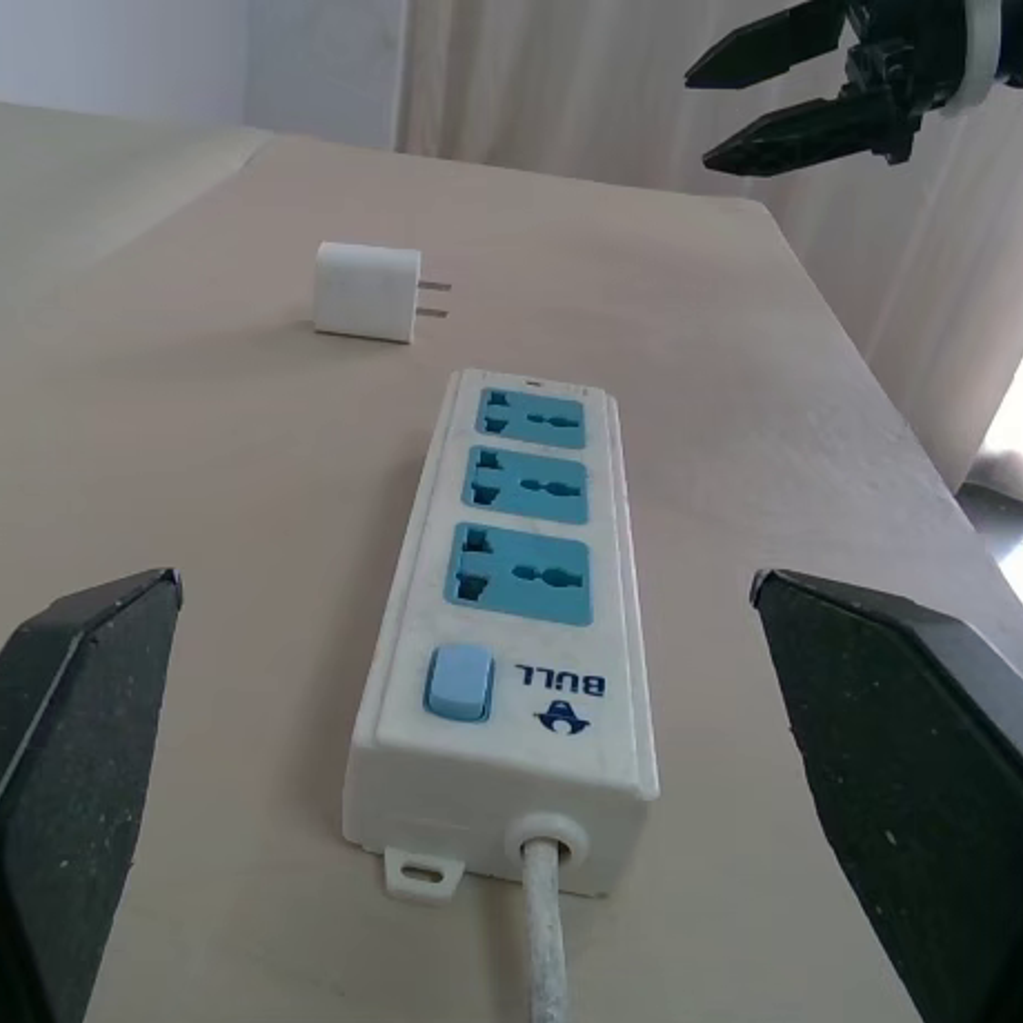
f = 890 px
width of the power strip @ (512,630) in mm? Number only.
56
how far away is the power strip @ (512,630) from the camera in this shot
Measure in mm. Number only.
188
